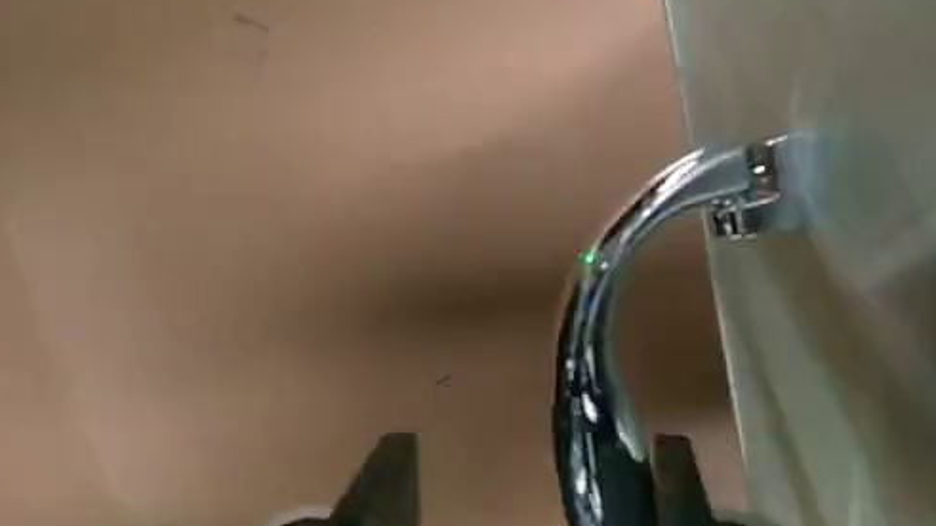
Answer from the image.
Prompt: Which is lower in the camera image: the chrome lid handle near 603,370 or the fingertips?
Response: the fingertips

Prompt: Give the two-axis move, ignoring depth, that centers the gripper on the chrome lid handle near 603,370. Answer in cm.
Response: 1.4 to the right, 2.0 up

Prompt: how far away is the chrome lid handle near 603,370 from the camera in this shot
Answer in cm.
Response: 15.9

